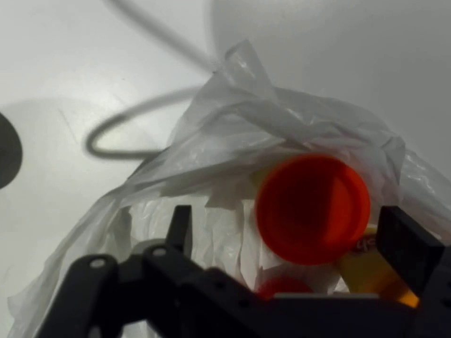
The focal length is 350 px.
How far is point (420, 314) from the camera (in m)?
0.078
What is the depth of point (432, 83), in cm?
19.6
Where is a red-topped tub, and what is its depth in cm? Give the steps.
Pixel: (312, 210)
Edge pixels: (273, 252), (348, 166)
Span in pixels = √((348 - 273)² + (252 - 166)²) = 114 px
Physical span ≈ 5.2 cm
Distance = focal length × physical span / span in pixels = 350 × 5.2 / 114 = 16.0 cm
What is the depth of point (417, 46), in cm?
19.0
